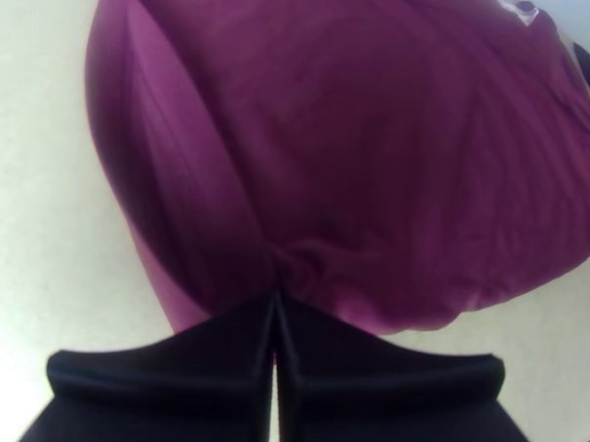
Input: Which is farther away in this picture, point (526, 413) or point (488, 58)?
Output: point (488, 58)
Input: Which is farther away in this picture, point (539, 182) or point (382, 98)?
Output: point (539, 182)
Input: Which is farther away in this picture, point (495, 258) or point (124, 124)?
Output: point (495, 258)
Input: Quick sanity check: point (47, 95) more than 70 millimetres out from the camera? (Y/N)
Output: Y
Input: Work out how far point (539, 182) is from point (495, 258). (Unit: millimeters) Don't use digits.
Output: ninety millimetres
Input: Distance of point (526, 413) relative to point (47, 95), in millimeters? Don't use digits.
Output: three hundred ten millimetres
